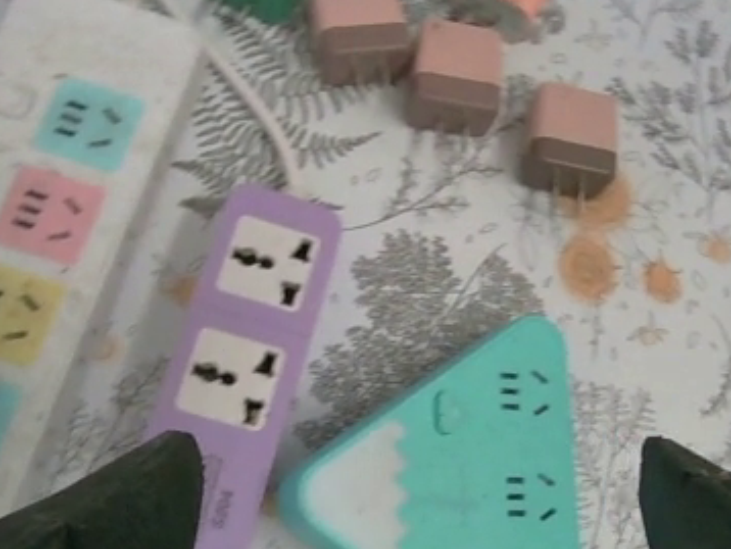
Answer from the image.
Imagine someone sliding the teal plug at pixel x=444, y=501 over to the white power strip. Right or left, in the image?
Left.
Vertical direction only, in the image: which way is the white power strip from the teal plug, up or down?
Up.
Would the fingertips overshoot the level of the teal plug were the gripper moved 50 mm forward along its axis? Reply YES or NO.
NO.
